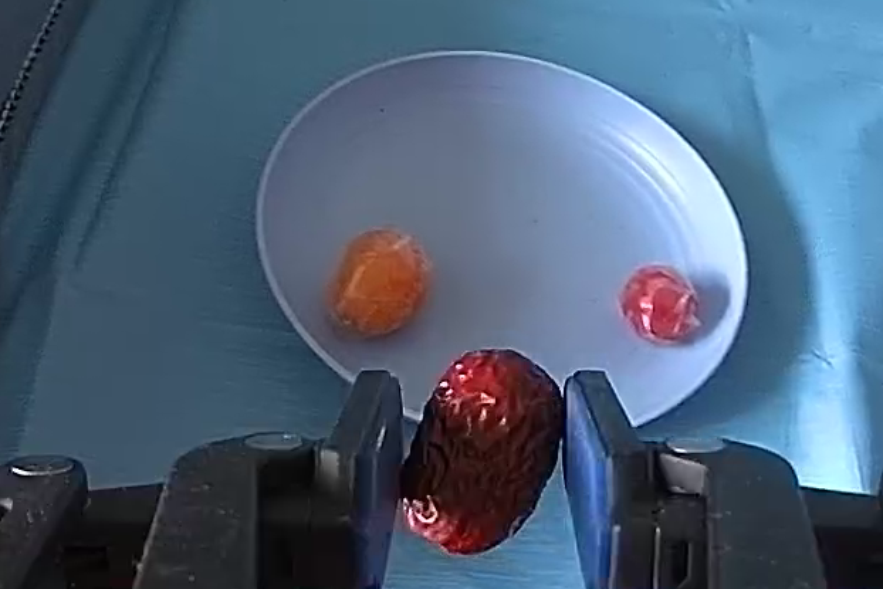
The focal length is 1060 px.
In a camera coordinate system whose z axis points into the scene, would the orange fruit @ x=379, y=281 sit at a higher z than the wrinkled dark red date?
yes

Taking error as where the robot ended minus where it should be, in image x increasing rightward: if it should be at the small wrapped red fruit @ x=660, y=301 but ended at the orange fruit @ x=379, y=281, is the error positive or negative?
negative

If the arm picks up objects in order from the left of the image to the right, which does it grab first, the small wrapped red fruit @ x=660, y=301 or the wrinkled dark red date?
the wrinkled dark red date

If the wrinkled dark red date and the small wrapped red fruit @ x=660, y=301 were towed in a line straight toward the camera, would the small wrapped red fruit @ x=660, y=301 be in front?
no

